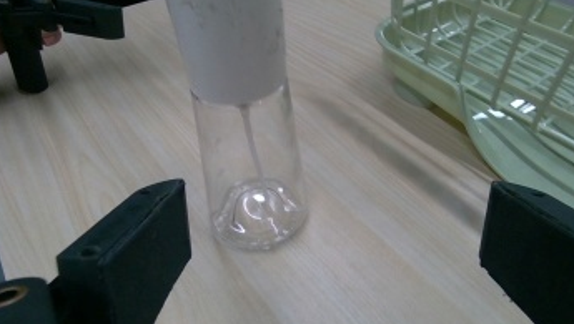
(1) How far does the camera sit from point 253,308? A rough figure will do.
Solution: about 0.20 m
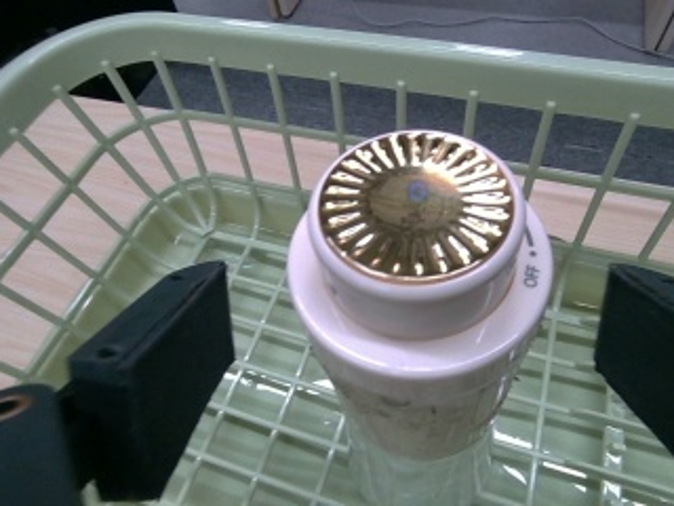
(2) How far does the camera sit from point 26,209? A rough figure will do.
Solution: about 0.38 m
